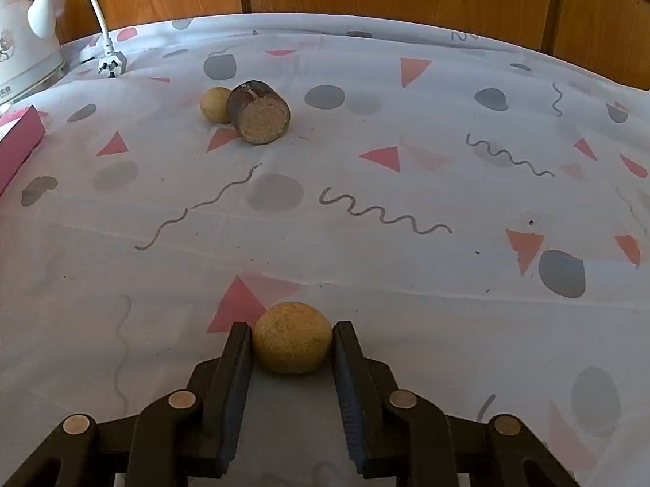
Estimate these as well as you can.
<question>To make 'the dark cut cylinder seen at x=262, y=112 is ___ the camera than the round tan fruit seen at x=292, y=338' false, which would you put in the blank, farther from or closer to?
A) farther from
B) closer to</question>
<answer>B) closer to</answer>
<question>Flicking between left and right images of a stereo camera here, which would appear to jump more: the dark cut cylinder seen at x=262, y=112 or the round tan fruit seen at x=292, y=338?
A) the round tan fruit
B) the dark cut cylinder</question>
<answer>A) the round tan fruit</answer>
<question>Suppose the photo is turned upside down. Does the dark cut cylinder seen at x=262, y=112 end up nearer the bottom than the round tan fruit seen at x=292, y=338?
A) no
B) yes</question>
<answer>B) yes</answer>
